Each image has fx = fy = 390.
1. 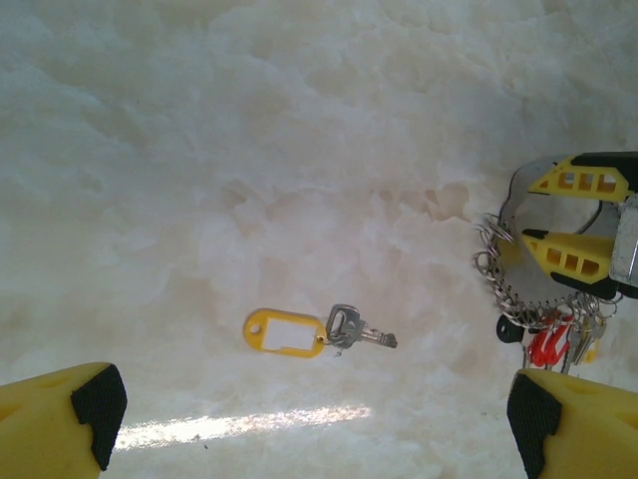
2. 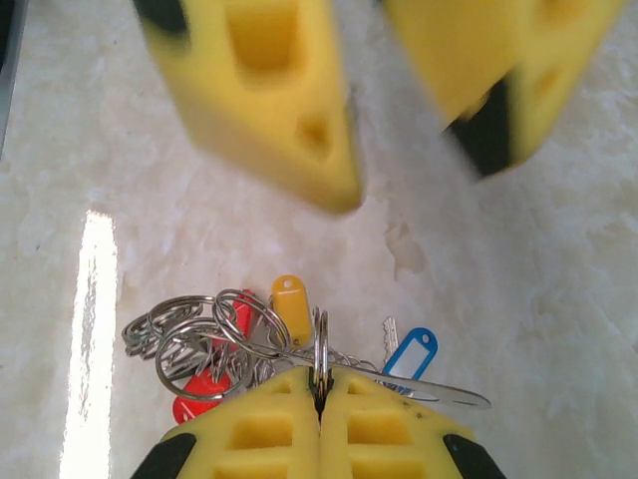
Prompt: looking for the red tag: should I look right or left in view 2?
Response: left

